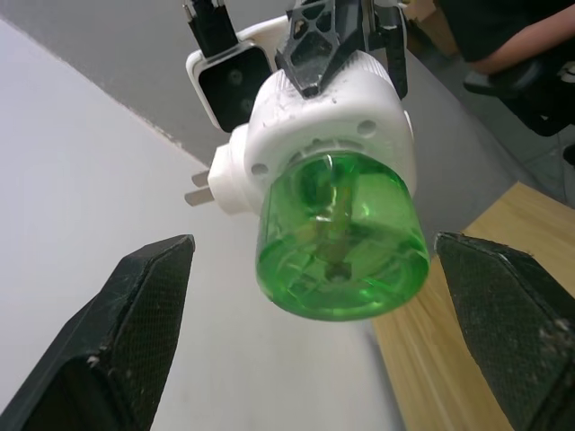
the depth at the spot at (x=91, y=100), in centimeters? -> 55.5 cm.
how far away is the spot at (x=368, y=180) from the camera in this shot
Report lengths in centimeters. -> 9.7 cm.
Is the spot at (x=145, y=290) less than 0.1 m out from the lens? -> Yes.
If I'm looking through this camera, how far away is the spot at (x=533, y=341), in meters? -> 0.065 m.
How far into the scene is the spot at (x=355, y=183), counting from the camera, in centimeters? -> 9.5 cm.
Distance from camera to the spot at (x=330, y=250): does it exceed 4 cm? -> Yes.
